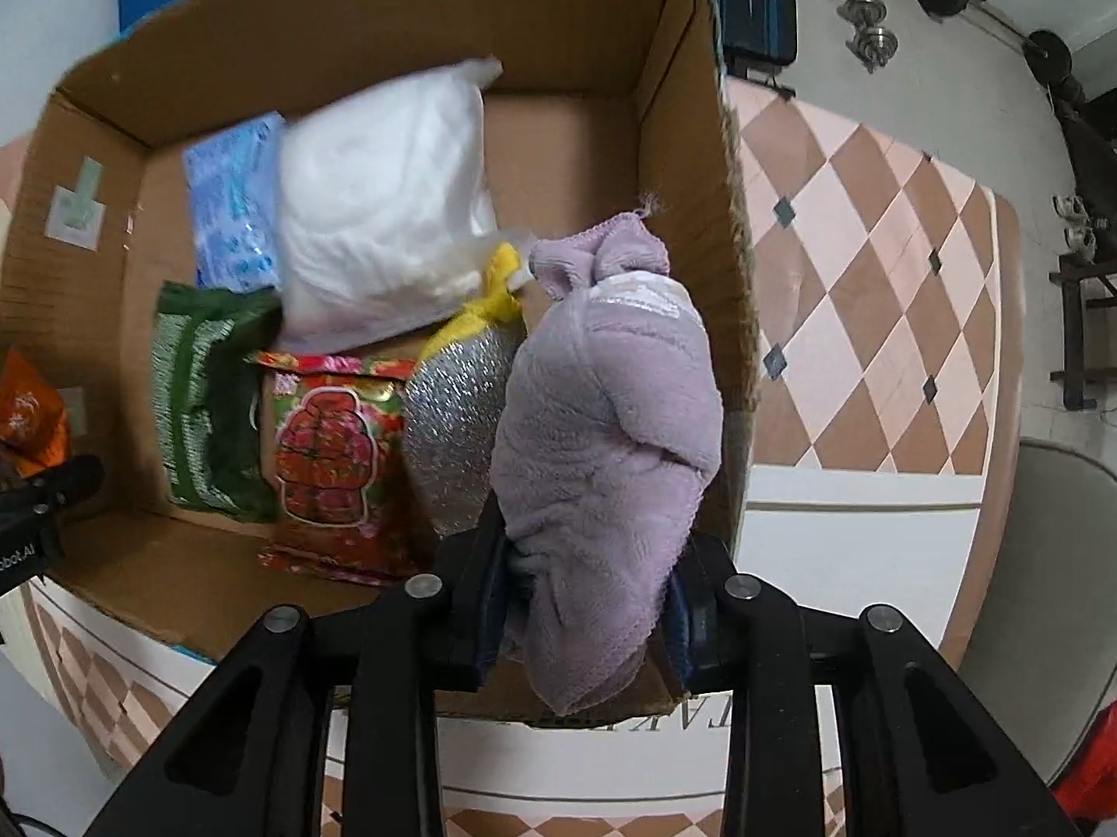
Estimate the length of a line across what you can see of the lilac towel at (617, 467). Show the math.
Real size ≈ 4.0 cm
Edges: (495, 444), (706, 484)
Size in the image = √((706 - 495)² + (484 - 444)²) = 215 px
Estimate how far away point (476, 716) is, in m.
0.112
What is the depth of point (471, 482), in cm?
14.3
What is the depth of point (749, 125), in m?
0.223
